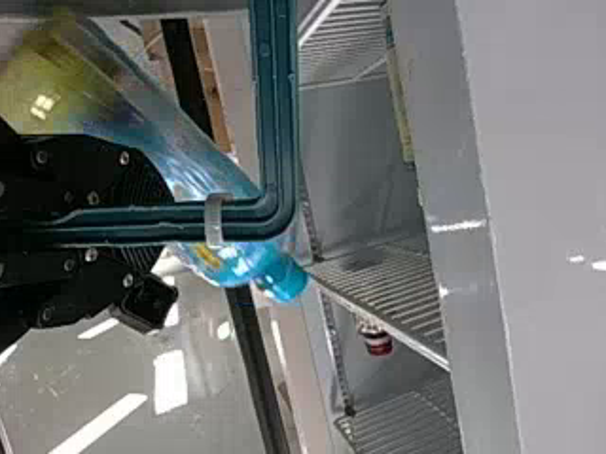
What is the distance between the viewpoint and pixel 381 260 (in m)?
0.601

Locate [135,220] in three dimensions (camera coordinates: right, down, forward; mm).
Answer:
(-45, -2, 109)

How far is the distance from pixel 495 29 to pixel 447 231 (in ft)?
0.270

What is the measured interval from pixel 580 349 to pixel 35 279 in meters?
0.212

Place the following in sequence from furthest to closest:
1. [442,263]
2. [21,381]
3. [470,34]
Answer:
1. [21,381]
2. [442,263]
3. [470,34]

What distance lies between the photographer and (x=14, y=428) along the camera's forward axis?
2.298 ft

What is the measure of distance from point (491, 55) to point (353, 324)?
606 millimetres

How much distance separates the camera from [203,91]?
2.088 feet

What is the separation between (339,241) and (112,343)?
436mm

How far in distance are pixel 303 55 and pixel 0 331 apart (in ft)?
1.406

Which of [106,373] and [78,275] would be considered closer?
[78,275]

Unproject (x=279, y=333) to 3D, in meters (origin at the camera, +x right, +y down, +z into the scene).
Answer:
(-0.040, 0.180, 0.690)

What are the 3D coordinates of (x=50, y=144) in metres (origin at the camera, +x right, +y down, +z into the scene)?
(-0.066, -0.021, 0.106)

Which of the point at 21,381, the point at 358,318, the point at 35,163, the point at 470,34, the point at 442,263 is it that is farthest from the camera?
the point at 21,381

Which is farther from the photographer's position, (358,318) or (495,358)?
(358,318)

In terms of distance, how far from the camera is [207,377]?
748mm

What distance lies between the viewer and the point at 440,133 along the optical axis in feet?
0.559

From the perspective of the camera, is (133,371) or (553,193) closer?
(553,193)

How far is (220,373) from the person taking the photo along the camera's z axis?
0.751 meters

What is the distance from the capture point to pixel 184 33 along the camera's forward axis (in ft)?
2.035

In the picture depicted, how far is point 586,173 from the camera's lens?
0.573ft

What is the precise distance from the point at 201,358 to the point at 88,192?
26.95 inches

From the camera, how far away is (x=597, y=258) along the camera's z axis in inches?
7.12
